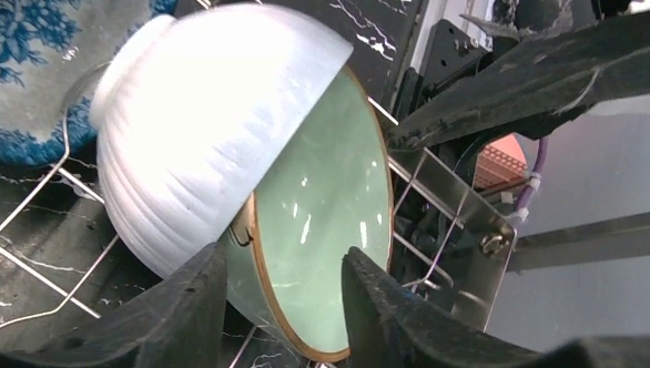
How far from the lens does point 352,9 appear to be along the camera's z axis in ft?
1.308

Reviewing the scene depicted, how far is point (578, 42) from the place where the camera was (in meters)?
0.143

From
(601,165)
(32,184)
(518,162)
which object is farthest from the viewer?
(601,165)

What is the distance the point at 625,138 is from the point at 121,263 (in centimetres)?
54.9

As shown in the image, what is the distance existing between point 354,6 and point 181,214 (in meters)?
0.311

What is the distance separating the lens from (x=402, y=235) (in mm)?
348

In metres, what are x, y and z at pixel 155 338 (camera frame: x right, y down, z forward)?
(-0.027, 0.025, 0.073)

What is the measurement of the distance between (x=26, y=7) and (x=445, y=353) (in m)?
0.218

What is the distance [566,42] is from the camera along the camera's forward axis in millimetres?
147

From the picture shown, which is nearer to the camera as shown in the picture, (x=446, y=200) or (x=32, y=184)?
(x=32, y=184)

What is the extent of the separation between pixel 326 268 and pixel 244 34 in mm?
104

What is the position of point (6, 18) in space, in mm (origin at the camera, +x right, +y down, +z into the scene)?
(-133, -69, 191)

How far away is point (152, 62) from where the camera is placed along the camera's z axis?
6.08 inches

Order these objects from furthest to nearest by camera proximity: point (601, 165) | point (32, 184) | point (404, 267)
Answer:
point (601, 165) > point (404, 267) > point (32, 184)

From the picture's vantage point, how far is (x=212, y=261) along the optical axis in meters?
0.123

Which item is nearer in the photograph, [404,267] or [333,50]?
[333,50]

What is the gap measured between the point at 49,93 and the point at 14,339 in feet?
0.386

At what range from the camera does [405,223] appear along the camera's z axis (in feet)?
1.158

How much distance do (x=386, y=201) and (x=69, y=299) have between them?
0.166 m

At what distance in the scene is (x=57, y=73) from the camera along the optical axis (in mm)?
215

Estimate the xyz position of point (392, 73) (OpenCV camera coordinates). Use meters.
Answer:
(0.054, -0.090, 0.400)

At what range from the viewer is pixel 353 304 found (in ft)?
0.360

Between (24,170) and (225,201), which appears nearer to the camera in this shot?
(225,201)
